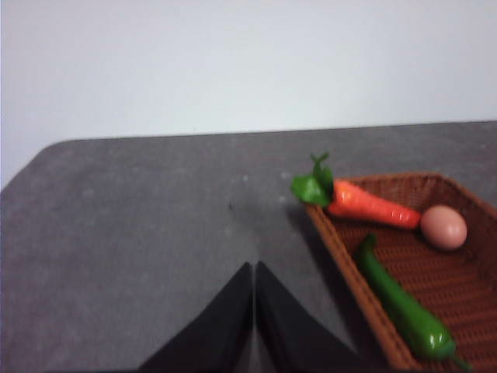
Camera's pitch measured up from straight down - 60°
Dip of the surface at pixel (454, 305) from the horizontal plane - 2°
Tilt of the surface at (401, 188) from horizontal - 74°
